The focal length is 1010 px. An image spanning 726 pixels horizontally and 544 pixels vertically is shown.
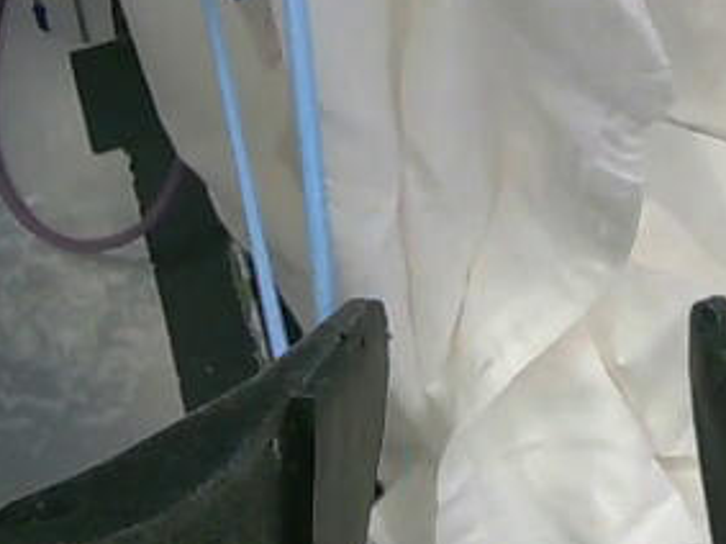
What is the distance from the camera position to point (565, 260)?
0.453m

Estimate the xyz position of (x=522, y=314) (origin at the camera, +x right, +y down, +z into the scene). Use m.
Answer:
(0.074, 0.020, 0.468)

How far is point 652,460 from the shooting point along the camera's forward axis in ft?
1.562

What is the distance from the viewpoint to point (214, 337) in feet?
1.909

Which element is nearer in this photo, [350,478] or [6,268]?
[350,478]

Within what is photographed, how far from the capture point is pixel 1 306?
23.60 inches

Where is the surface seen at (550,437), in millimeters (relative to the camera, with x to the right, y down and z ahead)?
(92, 81, 494)

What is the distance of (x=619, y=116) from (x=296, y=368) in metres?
0.273

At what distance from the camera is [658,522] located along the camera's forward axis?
1.524 ft

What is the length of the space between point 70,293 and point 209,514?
540mm

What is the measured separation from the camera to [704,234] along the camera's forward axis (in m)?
0.566

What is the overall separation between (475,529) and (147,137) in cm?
29.4

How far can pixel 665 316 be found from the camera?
0.517m

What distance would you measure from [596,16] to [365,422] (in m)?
0.222

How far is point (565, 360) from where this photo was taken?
1.627ft

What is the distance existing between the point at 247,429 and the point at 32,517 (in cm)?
2.4

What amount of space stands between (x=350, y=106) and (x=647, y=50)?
10.1 centimetres

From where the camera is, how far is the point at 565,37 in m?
0.329

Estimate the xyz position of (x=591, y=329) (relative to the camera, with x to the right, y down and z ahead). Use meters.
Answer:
(0.114, 0.029, 0.496)
